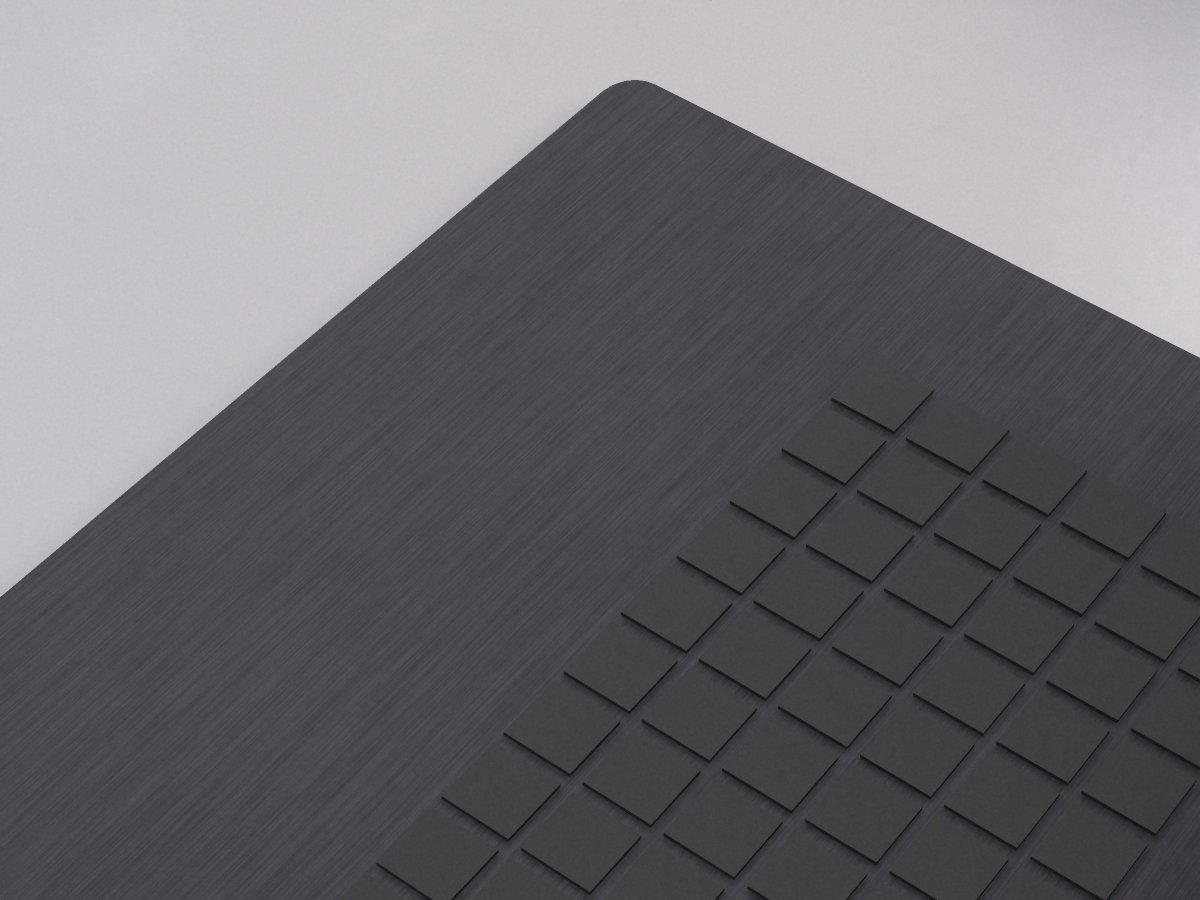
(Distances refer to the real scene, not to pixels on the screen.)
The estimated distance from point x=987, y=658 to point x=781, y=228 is 5.1 inches.
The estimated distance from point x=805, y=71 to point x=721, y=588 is 7.1 inches.
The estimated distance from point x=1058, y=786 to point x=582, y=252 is 6.8 inches.
